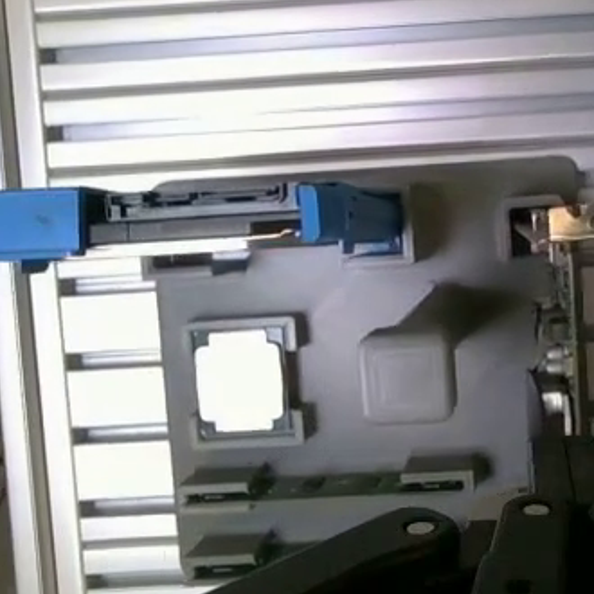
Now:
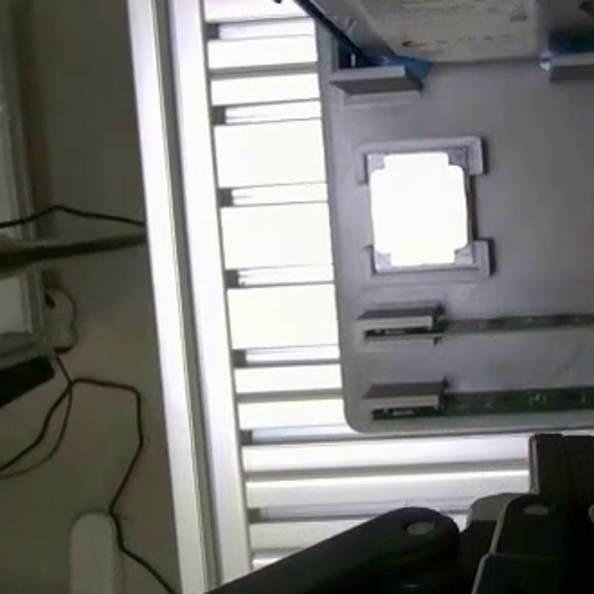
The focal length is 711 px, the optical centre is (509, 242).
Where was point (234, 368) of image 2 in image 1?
[81, 518]
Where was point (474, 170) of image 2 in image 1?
[288, 347]
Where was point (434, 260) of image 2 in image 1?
[254, 427]
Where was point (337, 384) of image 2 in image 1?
[173, 532]
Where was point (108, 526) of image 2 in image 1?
hidden
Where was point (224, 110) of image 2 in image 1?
[73, 281]
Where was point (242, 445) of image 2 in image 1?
[87, 590]
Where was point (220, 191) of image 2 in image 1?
[67, 356]
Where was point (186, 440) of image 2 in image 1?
[34, 585]
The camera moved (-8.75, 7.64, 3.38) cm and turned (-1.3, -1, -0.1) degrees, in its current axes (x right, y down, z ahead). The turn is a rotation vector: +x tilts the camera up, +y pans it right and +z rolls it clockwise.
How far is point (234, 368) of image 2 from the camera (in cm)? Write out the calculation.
Same point in image 1: (81, 518)
Lens distortion: too large to triangulate
Estimated depth: about 35.1 cm
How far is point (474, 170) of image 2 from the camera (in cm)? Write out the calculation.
Same point in image 1: (288, 347)
Lens distortion: small
Without the rotation = (288, 347) rotated by (1.3, 1, 0.1) degrees = (302, 330)
Disparity in x = 302 - 474 = -172 px
Pixels from centre = 302 - 509 = -207 px
Depth = (focal length * move right - pixels from centre * move ahead) / disparity = (711 * (-8.75) - (-207) * 3.38) / (-172) = (-6221.25 - (-699.66)) / (-172) = -5521.59 / (-172) = 32.1 cm
